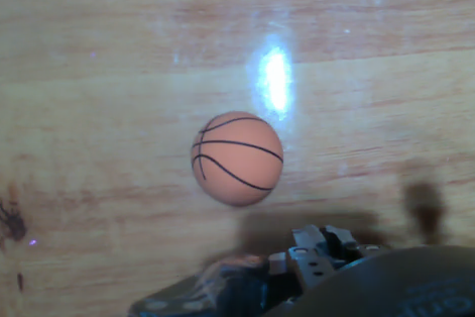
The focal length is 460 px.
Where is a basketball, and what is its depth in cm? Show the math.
Position in the image: (238, 154)
Edge pixels: (237, 111), (237, 205)
Size in the image = 205 − 111 = 94 px
Actual size ≈ 5.9 cm
Distance from the camera = focal length × actual size / size in the image = 460 × 5.9 / 94 = 28.9 cm
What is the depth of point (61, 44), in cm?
33.8
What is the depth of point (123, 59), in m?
0.336
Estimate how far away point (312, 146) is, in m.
0.328
